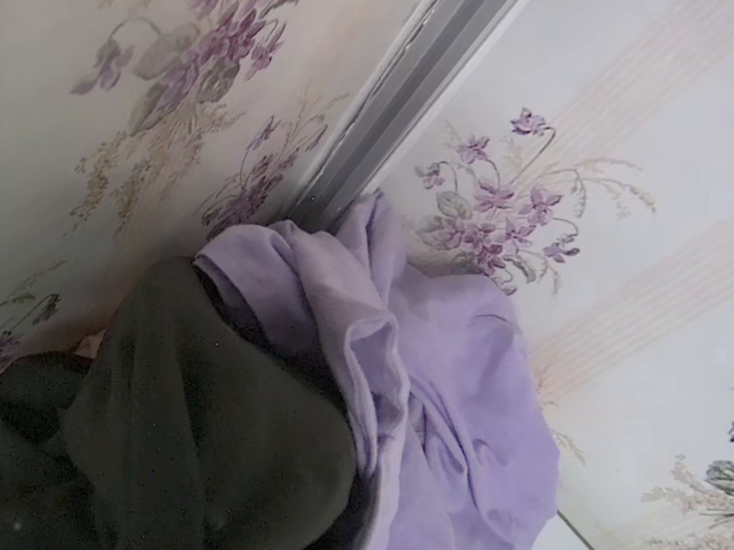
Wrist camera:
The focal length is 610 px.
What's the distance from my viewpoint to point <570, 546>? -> 0.542 m
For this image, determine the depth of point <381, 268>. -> 0.452 m
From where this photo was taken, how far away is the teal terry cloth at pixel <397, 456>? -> I don't see the teal terry cloth anywhere in the frame.
